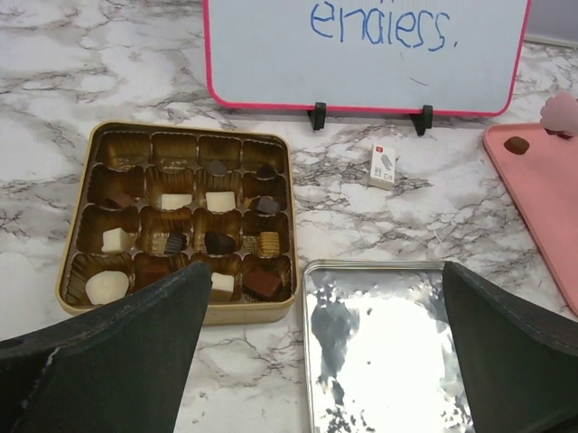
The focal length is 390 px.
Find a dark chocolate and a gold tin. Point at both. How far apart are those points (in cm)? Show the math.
Dark chocolate: pixel (265, 205), depth ≈ 37.6 cm
Gold tin: pixel (147, 161), depth ≈ 35.1 cm
Offset across the image ≈ 10.9 cm
Depth offset = 37.6 − 35.1 = 2.5 cm
Total distance = √(offset across the image² + depth offset²) = √(10.9² + 2.5²) = 11.2 cm
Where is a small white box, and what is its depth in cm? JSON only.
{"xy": [384, 155], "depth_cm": 48.8}
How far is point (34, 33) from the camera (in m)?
0.450
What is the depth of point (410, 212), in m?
0.479
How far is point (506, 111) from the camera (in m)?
0.633
